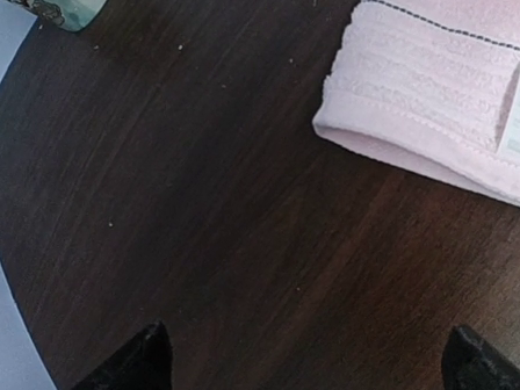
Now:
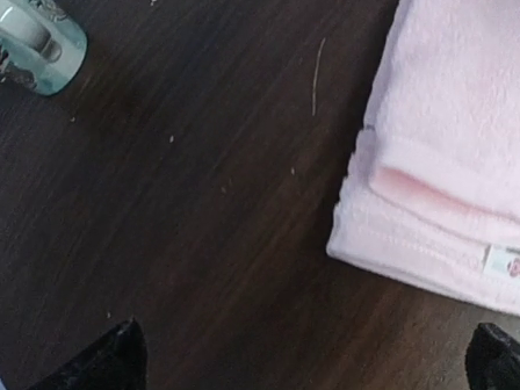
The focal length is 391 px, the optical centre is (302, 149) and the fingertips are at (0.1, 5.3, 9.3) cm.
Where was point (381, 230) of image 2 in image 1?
[369, 96]
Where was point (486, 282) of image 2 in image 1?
[501, 165]
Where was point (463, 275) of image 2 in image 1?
[471, 154]
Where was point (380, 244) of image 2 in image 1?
[367, 111]
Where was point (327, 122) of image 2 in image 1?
[327, 11]
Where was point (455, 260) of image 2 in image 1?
[461, 135]
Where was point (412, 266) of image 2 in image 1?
[405, 137]
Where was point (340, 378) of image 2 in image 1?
[330, 286]
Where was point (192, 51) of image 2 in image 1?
out of view
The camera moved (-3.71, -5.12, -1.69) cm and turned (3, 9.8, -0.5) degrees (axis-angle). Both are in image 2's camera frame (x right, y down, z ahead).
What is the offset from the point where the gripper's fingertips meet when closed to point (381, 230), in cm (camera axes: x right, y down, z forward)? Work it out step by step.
In image 1: (369, 96)
Lens distortion: small
Corrected for the turn = (369, 96) rotated by (-3, -9.8, 0.5) degrees = (302, 118)
Shift in y = 118 - 230 = -112 px
Pixels from centre = 118 - 149 = -31 px
Depth = (focal length × move down - pixels from centre × move ahead) / shift = (391 × (-5.12) - (-31) × (-1.69)) / (-112) = (-2001.92 - 52.39) / (-112) = -2054.31 / (-112) = 18.3 cm
Right of the camera = (x - centre x) × depth / focal length = (381 - 302) × 18.3 / 391 = 3.7 cm
Down from the camera = (y - centre y) × depth / focal length = (230 - 149) × 18.3 / 391 = 3.8 cm
From the fingertips = (right, down, depth) - fingertips = (3.7, 3.8, 18.3) - (0.1, 5.3, 9.3) = (3.6, -1.5, 9.0) cm
Would closing now pinch that exact spot? no
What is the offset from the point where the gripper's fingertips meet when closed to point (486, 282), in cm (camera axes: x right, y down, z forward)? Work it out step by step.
In image 1: (501, 165)
Lens distortion: too large to triangulate
Estimated depth ≈ 17.2 cm
Right of the camera ≈ 9.1 cm
Down from the camera ≈ 6.6 cm
From the fingertips = (right, down, depth) - fingertips = (9.1, 6.6, 17.2) - (0.1, 5.3, 9.3) = (9.0, 1.3, 7.9) cm
Would closing now pinch that exact spot? no
